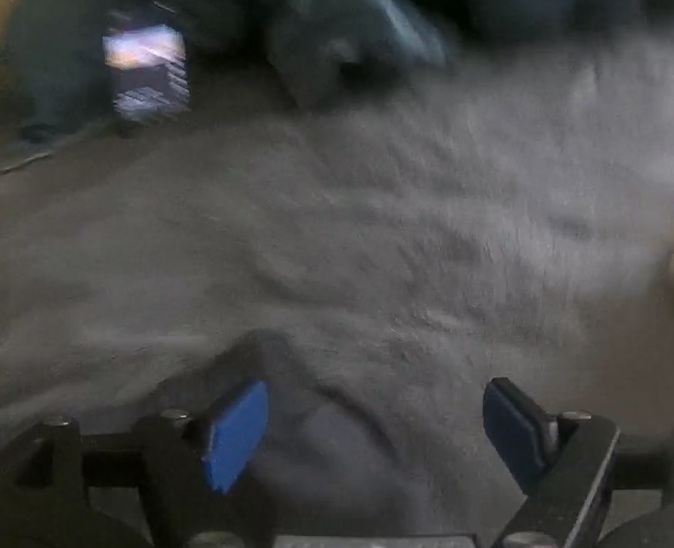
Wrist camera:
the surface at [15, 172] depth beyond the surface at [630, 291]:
19.1 centimeters
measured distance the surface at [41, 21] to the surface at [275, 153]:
40.3 centimeters
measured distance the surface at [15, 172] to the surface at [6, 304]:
20.9 centimeters
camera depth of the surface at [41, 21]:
51.9 centimeters
